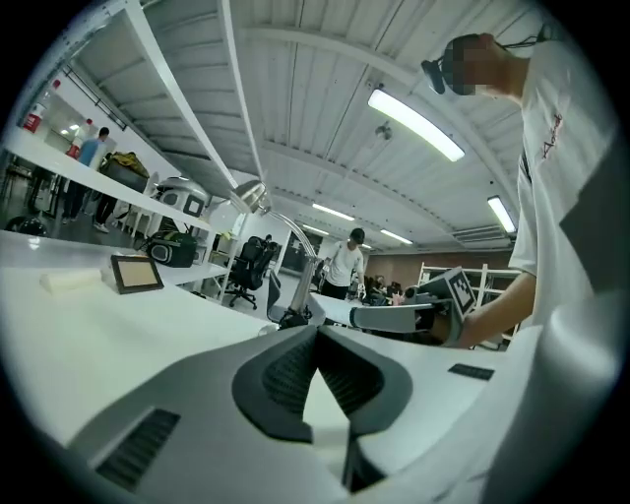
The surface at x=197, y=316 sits 1.0 ft from the camera.
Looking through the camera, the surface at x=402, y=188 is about 8.6 ft away.
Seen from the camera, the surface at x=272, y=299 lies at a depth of 3.9 ft.
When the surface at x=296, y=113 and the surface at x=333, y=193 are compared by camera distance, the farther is the surface at x=333, y=193.
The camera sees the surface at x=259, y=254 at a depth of 9.1 ft.
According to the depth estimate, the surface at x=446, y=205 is 8.1 ft from the camera.
